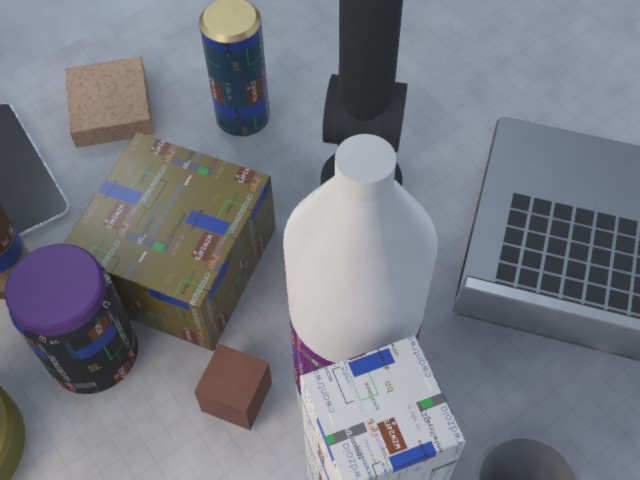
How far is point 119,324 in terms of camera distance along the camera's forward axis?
62.9 centimetres

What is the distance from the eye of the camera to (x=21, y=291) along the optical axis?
58.4 centimetres

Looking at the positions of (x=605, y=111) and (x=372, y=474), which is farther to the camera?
(x=605, y=111)

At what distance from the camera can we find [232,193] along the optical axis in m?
0.676

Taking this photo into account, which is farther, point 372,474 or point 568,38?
point 568,38

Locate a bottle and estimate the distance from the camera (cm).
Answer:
[356, 260], 43.6 cm

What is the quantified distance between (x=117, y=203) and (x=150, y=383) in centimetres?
14.9

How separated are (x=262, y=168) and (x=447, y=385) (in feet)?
0.885

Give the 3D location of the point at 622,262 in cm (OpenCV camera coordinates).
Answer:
(26.1, 1.9, 71.9)

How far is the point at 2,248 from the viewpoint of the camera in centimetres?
66.4

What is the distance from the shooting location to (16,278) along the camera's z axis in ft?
1.935

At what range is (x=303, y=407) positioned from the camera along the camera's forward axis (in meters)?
0.503

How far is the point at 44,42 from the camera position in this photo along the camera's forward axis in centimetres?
182.5

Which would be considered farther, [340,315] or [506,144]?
[506,144]

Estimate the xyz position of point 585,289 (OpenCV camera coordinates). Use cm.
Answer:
(22.5, 4.2, 70.7)

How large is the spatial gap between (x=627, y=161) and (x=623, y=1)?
229 mm

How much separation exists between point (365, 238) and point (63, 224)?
419 mm

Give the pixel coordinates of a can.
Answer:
[236,66]

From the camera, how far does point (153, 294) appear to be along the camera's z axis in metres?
0.639
